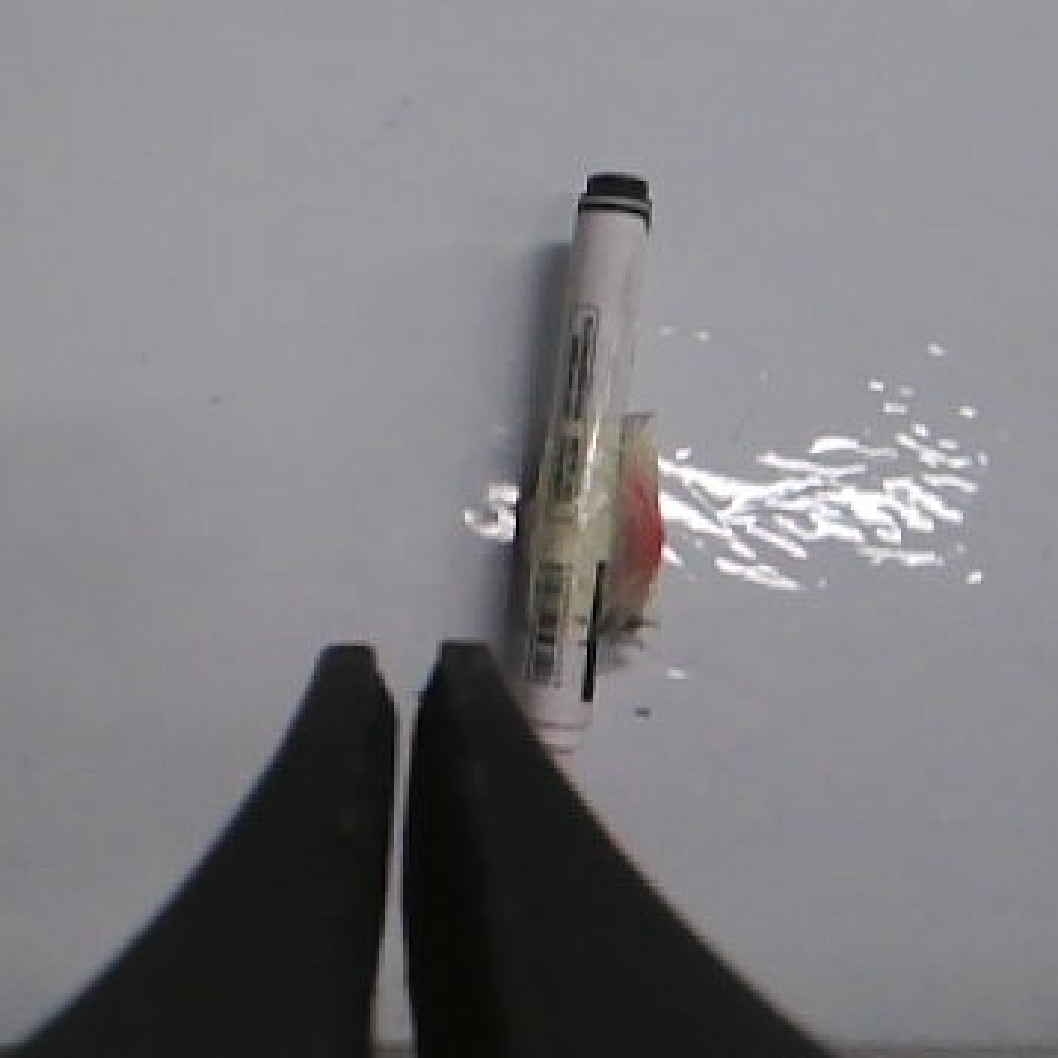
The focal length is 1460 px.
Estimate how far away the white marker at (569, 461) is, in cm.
30.7
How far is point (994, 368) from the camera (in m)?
0.318
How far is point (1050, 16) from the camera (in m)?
0.327
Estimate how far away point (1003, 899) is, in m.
0.308
